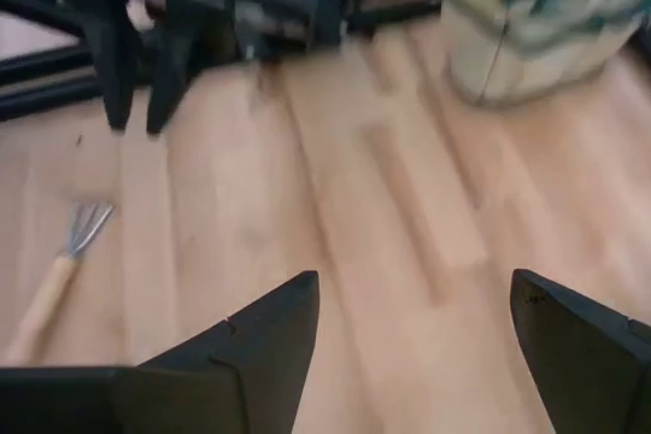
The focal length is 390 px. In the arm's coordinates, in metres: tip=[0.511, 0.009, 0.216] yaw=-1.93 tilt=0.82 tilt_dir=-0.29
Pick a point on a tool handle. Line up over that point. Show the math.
Tool handle: at (44, 305)
Going straight down, the gripper lands at: (413, 367)
Error right in the picture ≈ -0.309 m
Error up in the picture ≈ 0.045 m
Picture right, in the arm's axes = (cos(yaw), sin(yaw)) = (cos(-1.93), sin(-1.93)) = (-0.352, -0.936)
Picture up, in the arm's axes = (-sin(yaw), cos(yaw)) = (0.936, -0.352)
Move = error right × picture right + error up × picture up = -0.309 × (-0.352, -0.936) + 0.045 × (0.936, -0.352) = (0.151, 0.273) m
Goal = tip + move = (0.511, 0.009) + (0.151, 0.273) = (0.662, 0.282) m
Distance to move = √(0.151² + 0.273²) = 0.312 m
Lined up to begin with (within 0.02 m)? 0.312 ≥ 0.02, so no
